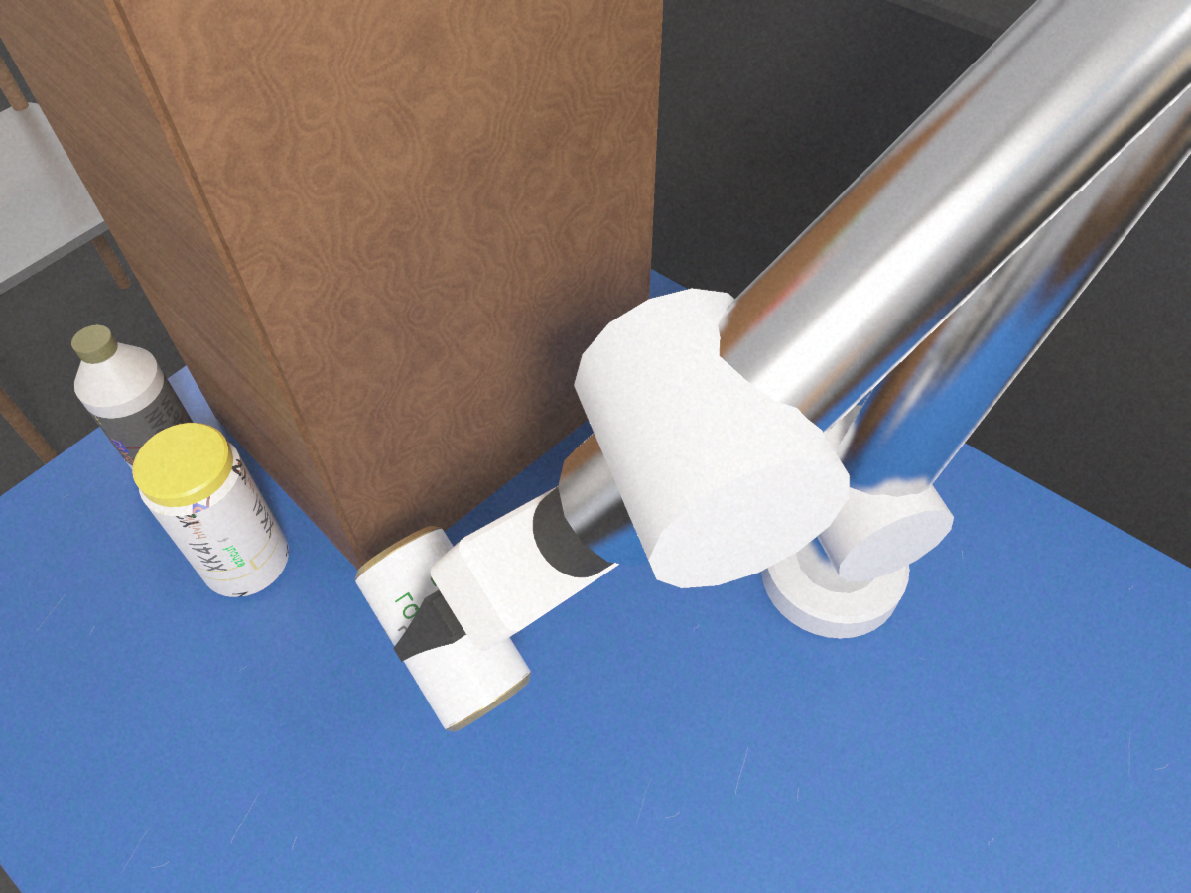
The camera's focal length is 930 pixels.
Operator: Find the distance between the spot at pixel (x=472, y=704) and the jar at (x=211, y=508). Give it in millimeters. A rough figure will do.
Robot: approx. 246 millimeters
Operator: How far away from the viewer does the bottle at (x=124, y=391) sit? Give it in millimeters. A rough figure will do.
Robot: approx. 756 millimeters
Operator: Work out how far the can at (x=448, y=669) is from the camera's viewpoint. Give it in millimeters. A rough figure will do.
Robot: approx. 582 millimeters
Operator: Estimate depth: the spot at pixel (x=420, y=448). Give it in millimeters. A rough figure will do.
Robot: approx. 703 millimeters
Operator: How far from the camera would you say the jar at (x=211, y=508) is? Give it in millimeters. A rough figure will do.
Robot: approx. 665 millimeters
Operator: Work out how far the spot at pixel (x=408, y=464) is from the camera's viewpoint. Give it in millimeters. A rough figure will do.
Robot: approx. 704 millimeters
